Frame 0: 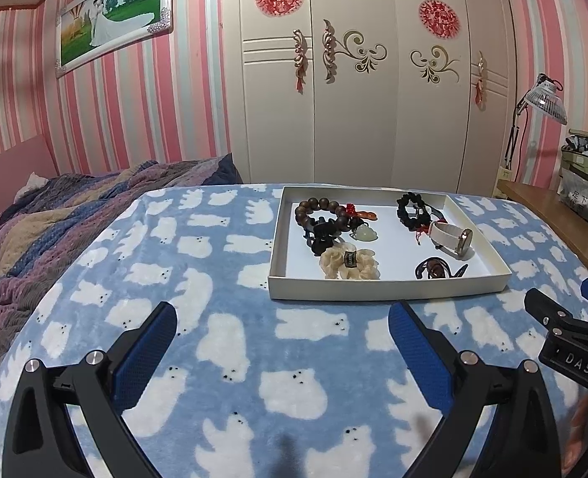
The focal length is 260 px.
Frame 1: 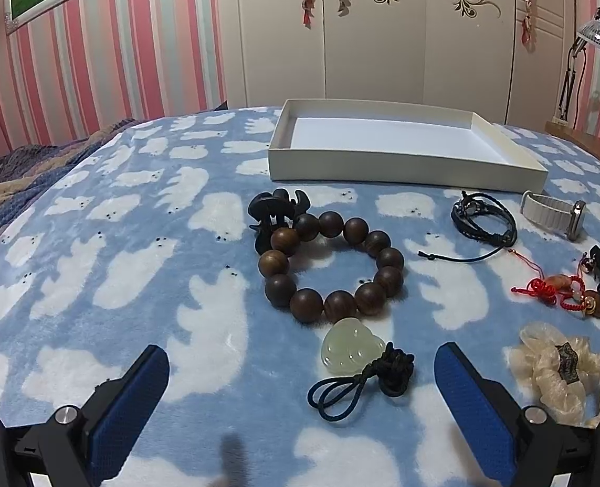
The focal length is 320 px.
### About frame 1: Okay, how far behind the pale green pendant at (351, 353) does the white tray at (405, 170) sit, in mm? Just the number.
156

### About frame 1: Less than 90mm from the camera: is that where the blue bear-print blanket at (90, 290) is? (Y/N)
N

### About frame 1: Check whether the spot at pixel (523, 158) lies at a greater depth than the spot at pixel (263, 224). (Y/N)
Y

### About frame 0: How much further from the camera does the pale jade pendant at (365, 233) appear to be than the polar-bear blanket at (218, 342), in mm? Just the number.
149

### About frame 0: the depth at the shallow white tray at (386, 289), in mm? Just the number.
276

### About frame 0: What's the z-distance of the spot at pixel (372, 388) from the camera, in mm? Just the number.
201

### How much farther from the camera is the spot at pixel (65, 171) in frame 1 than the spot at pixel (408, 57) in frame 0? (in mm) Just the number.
221

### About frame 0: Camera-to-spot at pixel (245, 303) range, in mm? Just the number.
288

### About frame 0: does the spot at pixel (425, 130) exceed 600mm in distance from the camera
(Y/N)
Y

